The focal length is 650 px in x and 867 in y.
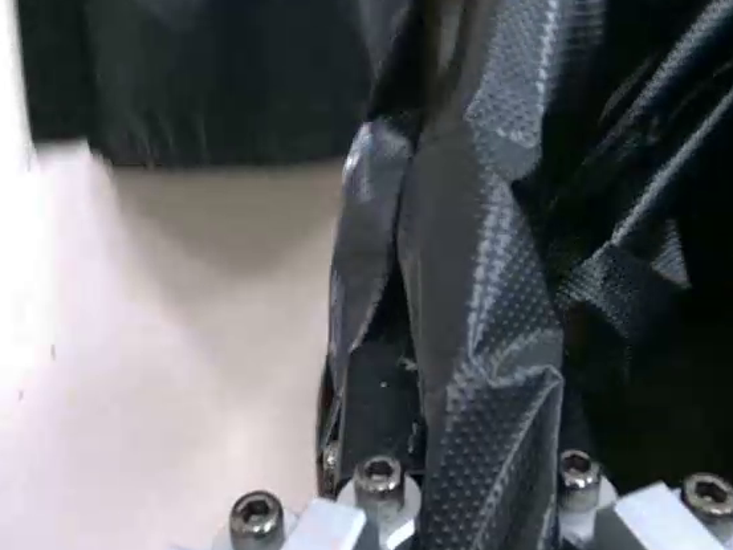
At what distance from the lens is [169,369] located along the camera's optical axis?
1.676ft

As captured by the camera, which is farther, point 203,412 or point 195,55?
point 203,412

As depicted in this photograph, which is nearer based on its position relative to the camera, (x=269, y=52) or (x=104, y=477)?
(x=269, y=52)

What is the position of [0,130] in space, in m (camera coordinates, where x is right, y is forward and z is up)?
(-0.233, 0.419, 0.069)

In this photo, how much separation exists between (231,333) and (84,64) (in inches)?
7.44

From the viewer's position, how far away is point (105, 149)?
0.431m

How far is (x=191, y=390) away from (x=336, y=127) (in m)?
0.217

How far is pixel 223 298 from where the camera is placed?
1.690ft

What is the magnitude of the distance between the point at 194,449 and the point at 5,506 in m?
0.137

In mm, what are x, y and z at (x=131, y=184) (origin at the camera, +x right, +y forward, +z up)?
(-165, 462, 48)

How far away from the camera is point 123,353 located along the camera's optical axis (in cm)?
49.3

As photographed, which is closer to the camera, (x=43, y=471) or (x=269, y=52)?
(x=269, y=52)

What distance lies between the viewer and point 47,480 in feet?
1.613

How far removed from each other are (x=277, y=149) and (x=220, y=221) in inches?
4.08

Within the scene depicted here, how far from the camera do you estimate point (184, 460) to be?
0.538 meters

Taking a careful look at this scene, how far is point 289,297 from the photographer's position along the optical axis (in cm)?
54.1

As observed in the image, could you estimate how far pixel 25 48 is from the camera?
0.408m

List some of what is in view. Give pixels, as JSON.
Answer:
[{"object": "textured trash bag", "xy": [481, 347]}]
